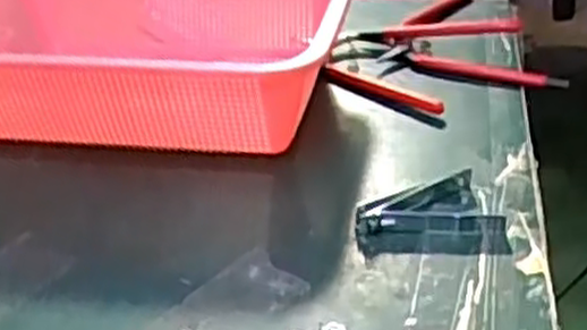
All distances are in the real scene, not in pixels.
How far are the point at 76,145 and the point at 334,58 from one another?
0.20 meters

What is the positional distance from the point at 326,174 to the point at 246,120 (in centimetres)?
6.2

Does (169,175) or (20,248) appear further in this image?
(169,175)

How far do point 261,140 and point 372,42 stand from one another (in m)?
0.17

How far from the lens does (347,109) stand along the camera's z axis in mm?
567

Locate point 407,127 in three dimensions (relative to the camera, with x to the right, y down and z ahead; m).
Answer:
(0.070, -0.023, 0.541)

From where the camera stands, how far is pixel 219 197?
1.652ft

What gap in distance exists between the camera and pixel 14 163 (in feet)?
1.77

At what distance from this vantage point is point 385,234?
0.45 metres

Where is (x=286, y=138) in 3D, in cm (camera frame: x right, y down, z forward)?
(-0.4, -1.5, 51.5)

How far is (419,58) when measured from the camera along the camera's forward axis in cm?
61.7

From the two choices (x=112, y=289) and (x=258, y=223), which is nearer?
(x=112, y=289)

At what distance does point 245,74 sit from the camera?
0.46 metres

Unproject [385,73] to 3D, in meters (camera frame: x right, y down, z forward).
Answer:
(0.065, -0.064, 0.615)

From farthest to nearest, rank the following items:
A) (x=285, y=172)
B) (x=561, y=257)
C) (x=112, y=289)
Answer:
(x=561, y=257) > (x=285, y=172) > (x=112, y=289)

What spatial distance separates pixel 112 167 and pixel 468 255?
0.725 feet

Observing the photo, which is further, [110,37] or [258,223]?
[110,37]

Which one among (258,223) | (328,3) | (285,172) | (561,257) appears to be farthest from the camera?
(561,257)

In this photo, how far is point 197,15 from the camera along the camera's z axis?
63.0cm

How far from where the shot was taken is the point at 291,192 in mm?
508

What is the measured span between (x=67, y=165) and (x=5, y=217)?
0.06 metres

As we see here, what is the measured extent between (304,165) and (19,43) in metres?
0.27

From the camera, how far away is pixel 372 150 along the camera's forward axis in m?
0.52
